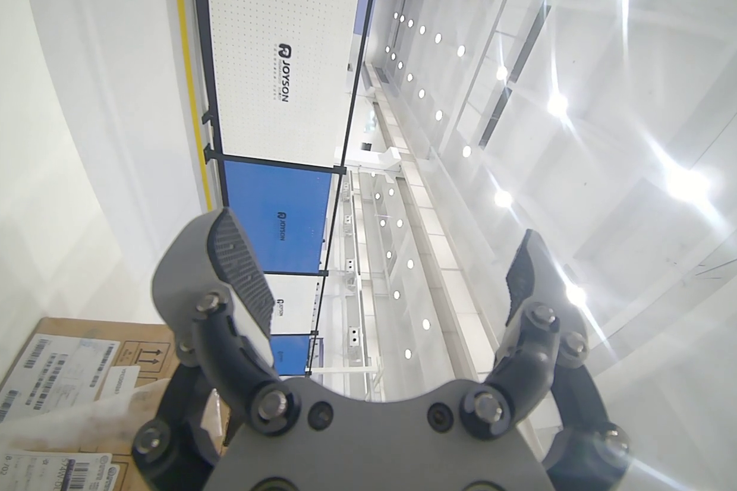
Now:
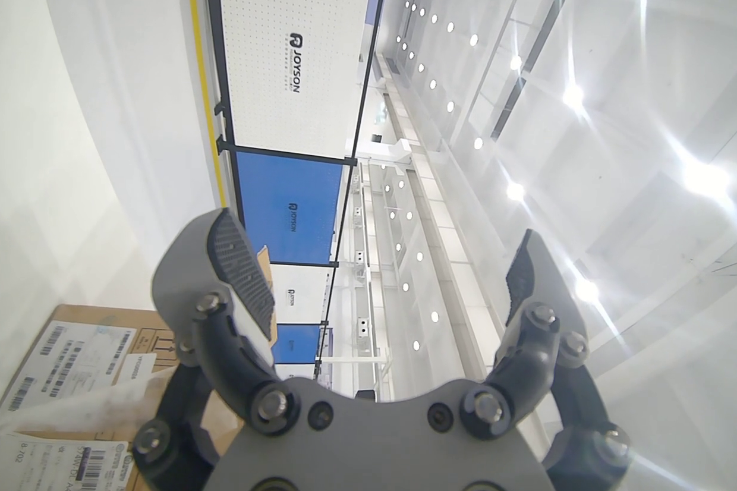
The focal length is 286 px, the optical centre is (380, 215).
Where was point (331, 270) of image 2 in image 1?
[321, 278]
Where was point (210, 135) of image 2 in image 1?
[197, 144]
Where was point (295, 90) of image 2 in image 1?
[283, 100]
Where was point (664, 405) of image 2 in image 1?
[653, 408]
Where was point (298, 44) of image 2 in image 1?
[287, 54]
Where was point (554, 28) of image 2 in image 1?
[538, 39]
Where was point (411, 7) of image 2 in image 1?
[400, 18]
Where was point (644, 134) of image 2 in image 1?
[626, 142]
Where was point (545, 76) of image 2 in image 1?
[531, 86]
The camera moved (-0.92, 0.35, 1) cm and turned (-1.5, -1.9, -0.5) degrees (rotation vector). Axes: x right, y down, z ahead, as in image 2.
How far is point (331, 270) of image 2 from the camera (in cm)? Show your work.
In image 1: (321, 278)
Lens distortion: small
Corrected for the turn = (321, 278) rotated by (1.5, 1.9, 0.5) degrees = (331, 269)
Shift in y = 269 - 270 = -1 px, too small to triangulate
Depth by eye ≈ 347.4 cm
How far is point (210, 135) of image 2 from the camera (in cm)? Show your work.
In image 1: (197, 144)
Lens distortion: small
Corrected for the turn = (197, 144) rotated by (1.5, 1.9, 0.5) degrees = (210, 136)
Shift in y = 136 - 135 = 1 px, too small to triangulate
Depth by eye ≈ 216.4 cm
